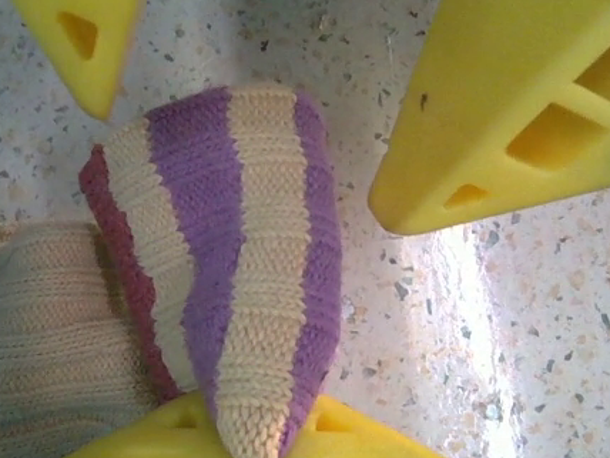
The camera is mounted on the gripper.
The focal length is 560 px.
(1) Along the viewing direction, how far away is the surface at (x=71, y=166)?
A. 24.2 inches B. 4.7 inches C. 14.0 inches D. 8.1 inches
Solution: B
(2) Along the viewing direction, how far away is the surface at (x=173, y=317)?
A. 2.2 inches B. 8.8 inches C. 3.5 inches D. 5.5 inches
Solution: C
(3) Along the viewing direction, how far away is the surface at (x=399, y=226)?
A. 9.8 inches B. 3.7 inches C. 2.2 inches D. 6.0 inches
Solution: B
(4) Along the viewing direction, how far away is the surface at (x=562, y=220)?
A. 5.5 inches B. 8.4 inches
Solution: A
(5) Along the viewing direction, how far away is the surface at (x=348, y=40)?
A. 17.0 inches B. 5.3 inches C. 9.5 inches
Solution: B
